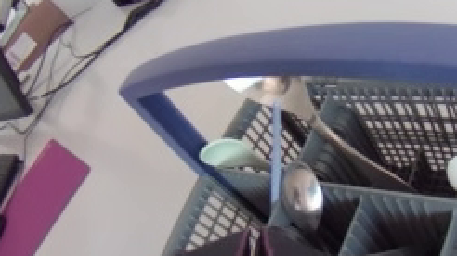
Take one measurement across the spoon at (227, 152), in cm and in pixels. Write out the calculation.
True size ≈ 3.7 cm
Opposite edges: (201, 152), (259, 154)
Size in the image = sqrt((259 - 201)^2 + (154 - 152)^2) = 58 px
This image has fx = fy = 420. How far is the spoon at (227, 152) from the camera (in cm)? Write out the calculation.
Depth = focal length * true size / size in the image = 420 * 3.7 / 58 = 26.8 cm
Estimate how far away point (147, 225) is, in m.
0.466
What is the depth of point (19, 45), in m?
1.898
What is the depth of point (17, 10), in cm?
119.9
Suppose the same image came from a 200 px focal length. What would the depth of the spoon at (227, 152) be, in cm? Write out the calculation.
Depth = focal length * true size / size in the image = 200 * 3.7 / 58 = 12.8 cm
